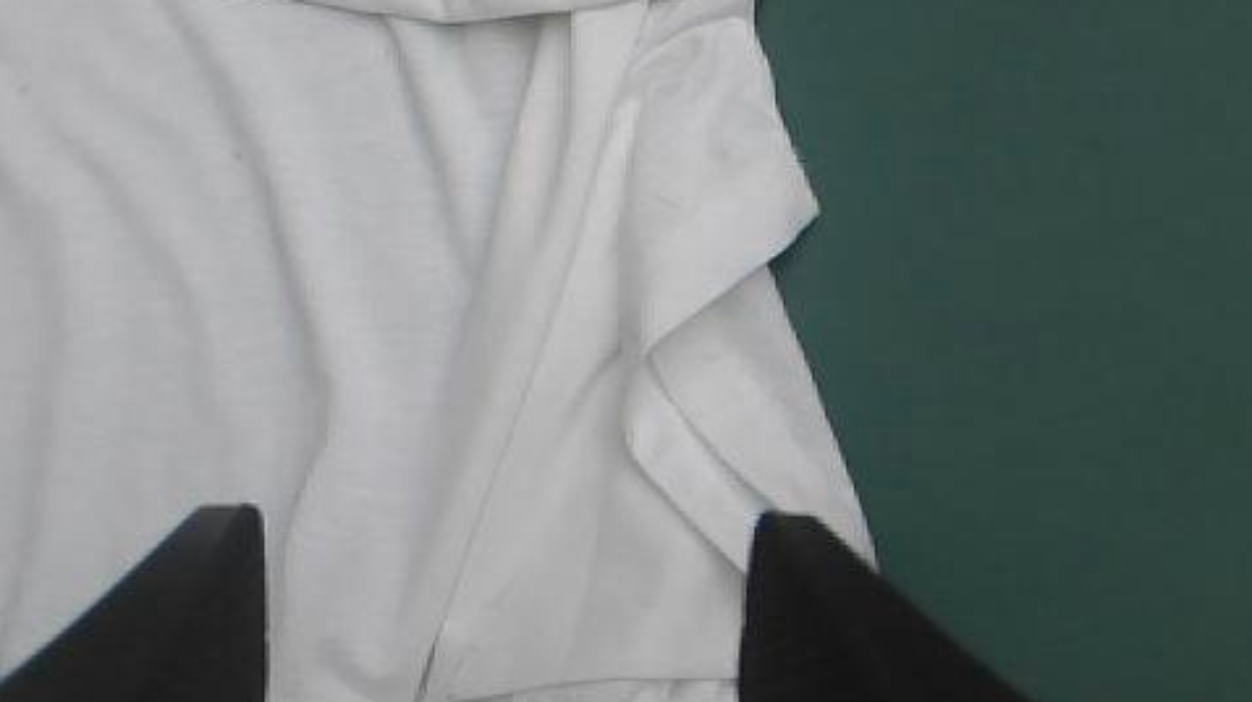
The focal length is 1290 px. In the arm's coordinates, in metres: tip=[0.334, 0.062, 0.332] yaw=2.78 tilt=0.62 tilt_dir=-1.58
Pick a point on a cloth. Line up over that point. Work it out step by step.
Cloth: pixel (192, 100)
Where the gripper would land: (700, 565)
Offset right in the picture: about -0.158 m
Offset up in the picture: about 0.141 m
Picture right, in the arm's axes = (cos(yaw), sin(yaw)) = (cos(2.78), sin(2.78)) = (-0.935, 0.354)
Picture up, in the arm's axes = (-sin(yaw), cos(yaw)) = (-0.354, -0.935)
Move = offset right * picture right + offset up * picture up = -0.158 * (-0.935, 0.354) + 0.141 * (-0.354, -0.935) = (0.098, -0.188) m
Goal = tip + move = (0.334, 0.062) + (0.098, -0.188) = (0.432, -0.126) m
Length of the move = sqrt(0.098^2 + (-0.188)^2) = 0.212 m
Lined up before the move (within 0.02 m)? 0.212 >= 0.02, so no
